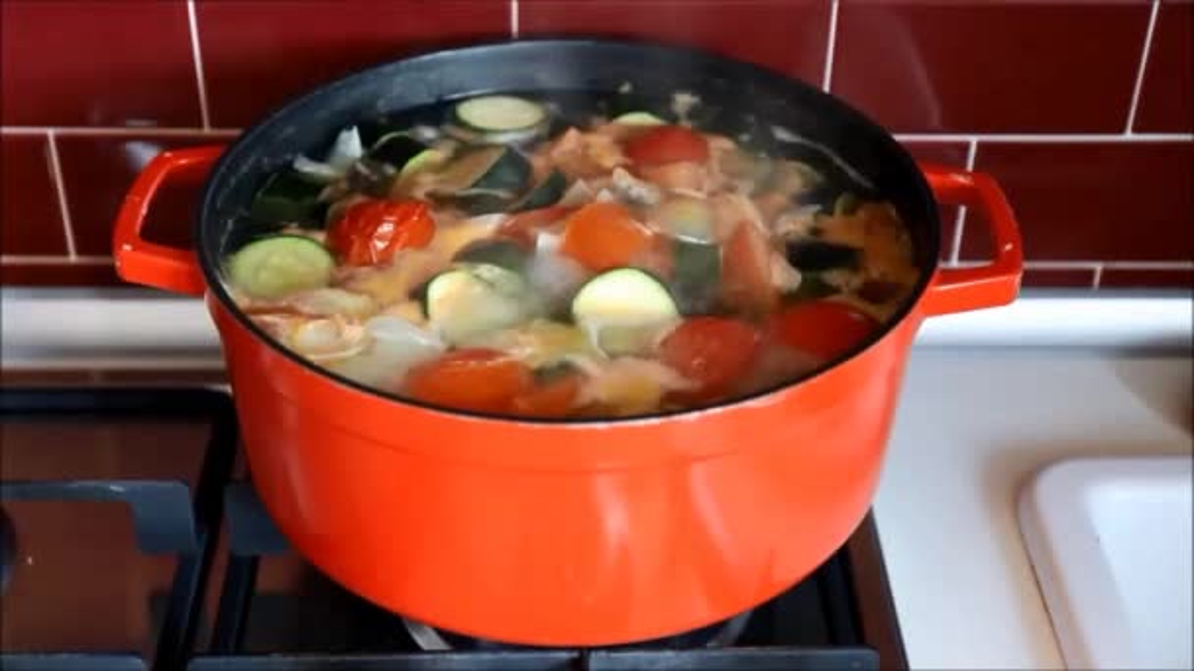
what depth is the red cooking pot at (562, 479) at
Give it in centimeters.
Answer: Maybe 84.2 centimeters.
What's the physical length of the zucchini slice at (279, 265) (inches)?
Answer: Looks like 1.6 inches.
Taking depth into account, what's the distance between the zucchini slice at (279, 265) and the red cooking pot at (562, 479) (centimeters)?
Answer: It comes to 17.5 centimeters.
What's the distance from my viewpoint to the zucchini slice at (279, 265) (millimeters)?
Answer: Roughly 951 millimeters from the viewpoint.
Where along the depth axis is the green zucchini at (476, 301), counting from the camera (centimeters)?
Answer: It's roughly 94.6 centimeters from the lens.
